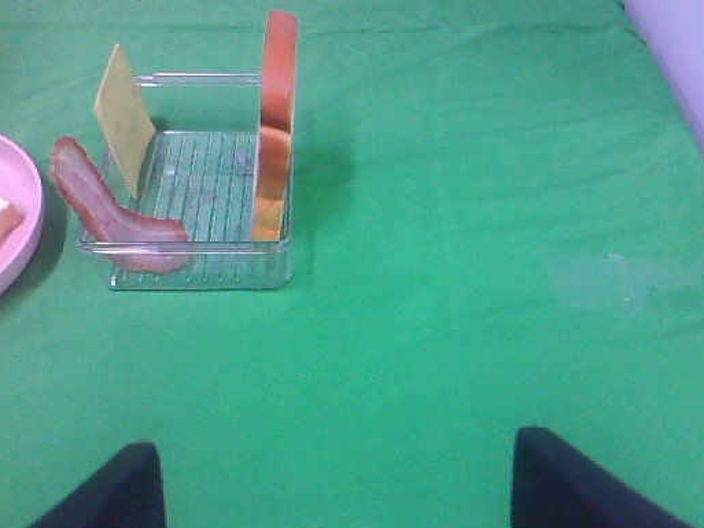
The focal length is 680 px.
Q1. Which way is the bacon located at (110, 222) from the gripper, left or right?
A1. Left, I think.

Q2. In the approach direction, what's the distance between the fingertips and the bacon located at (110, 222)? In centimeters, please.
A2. 33.9 cm forward.

